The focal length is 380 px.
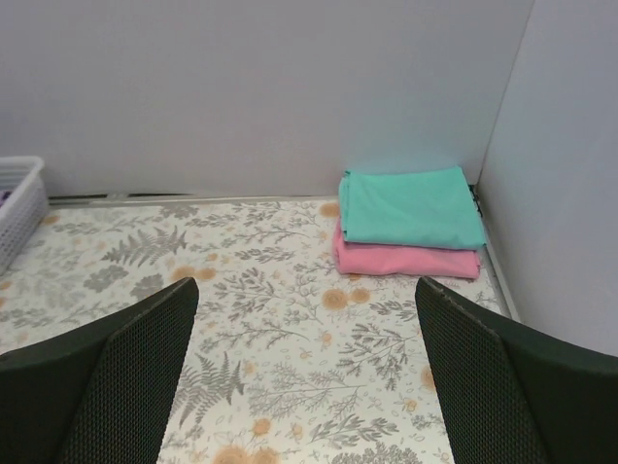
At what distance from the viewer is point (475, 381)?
9.5cm

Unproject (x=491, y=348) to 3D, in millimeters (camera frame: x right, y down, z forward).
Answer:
(42, 27, 87)

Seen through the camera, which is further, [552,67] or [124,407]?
[552,67]

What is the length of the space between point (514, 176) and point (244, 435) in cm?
54.0

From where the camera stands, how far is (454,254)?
0.606 meters

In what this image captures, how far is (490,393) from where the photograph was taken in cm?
8.7

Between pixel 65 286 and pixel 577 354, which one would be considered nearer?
pixel 577 354

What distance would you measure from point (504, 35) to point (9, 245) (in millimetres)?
890

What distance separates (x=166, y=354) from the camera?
0.381ft

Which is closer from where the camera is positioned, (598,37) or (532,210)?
(598,37)

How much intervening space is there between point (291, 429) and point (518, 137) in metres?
0.527

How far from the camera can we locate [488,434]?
0.088m

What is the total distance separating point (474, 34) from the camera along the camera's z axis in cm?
55.9

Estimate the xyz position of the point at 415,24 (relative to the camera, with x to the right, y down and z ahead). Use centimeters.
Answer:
(15.4, -30.0, 55.3)

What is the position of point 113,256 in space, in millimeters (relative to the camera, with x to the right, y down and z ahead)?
(-357, 44, 691)

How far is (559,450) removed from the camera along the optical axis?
0.066 m

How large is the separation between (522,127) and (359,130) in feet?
0.845

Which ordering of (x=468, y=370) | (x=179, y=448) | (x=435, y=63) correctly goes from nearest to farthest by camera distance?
(x=468, y=370) → (x=179, y=448) → (x=435, y=63)

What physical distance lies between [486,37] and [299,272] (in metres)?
0.455

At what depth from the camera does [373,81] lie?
61.7 cm

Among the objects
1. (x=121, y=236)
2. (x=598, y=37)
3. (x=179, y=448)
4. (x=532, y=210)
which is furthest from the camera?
(x=121, y=236)

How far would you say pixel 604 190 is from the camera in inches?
15.51

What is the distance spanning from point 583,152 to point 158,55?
1.994ft
